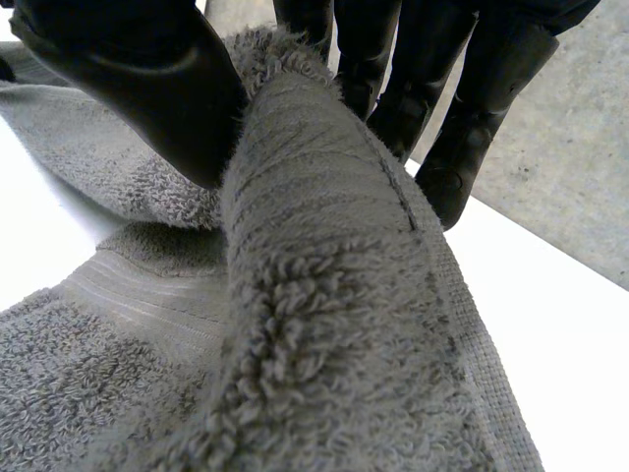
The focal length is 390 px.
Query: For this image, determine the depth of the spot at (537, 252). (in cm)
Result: 54.5
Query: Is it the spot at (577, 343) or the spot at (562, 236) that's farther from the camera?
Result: spot at (562, 236)
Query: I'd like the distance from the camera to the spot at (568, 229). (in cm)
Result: 57.4
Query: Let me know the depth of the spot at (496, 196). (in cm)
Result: 62.4
